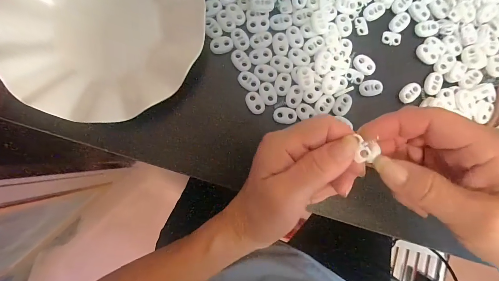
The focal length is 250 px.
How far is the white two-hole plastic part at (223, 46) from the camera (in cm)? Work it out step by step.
Endpoints: (209, 45), (233, 45)
Physical size ~ 2.3 cm
Size in the image = 233 - 209 = 24 px
Distance = focal length * physical size / size in the image = 250 * 2.3 / 24 = 24.0 cm
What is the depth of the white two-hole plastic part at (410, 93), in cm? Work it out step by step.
Endpoints: (400, 101), (418, 84)
Physical size ~ 2.4 cm
Size in the image = sqrt((418 - 400)**2 + (101 - 84)**2) = 25 px
Distance = focal length * physical size / size in the image = 250 * 2.4 / 25 = 24.0 cm
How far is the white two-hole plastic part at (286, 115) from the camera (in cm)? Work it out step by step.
Endpoints: (272, 115), (297, 115)
Physical size ~ 2.3 cm
Size in the image = 297 - 272 = 25 px
Distance = focal length * physical size / size in the image = 250 * 2.3 / 25 = 23.0 cm
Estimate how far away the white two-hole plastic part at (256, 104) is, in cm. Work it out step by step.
Endpoints: (248, 93), (261, 113)
Physical size ~ 2.3 cm
Size in the image = sqrt((261 - 248)**2 + (113 - 93)**2) = 24 px
Distance = focal length * physical size / size in the image = 250 * 2.3 / 24 = 24.0 cm
